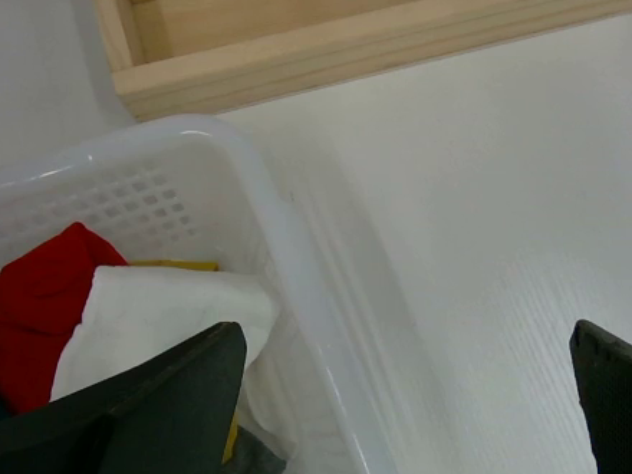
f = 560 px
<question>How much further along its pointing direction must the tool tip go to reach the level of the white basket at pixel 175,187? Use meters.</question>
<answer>0.145 m</answer>
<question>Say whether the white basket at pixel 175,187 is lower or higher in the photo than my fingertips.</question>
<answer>higher</answer>
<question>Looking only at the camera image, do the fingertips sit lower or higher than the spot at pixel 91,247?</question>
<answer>lower</answer>
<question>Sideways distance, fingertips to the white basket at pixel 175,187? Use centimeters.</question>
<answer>12.3 cm left</answer>
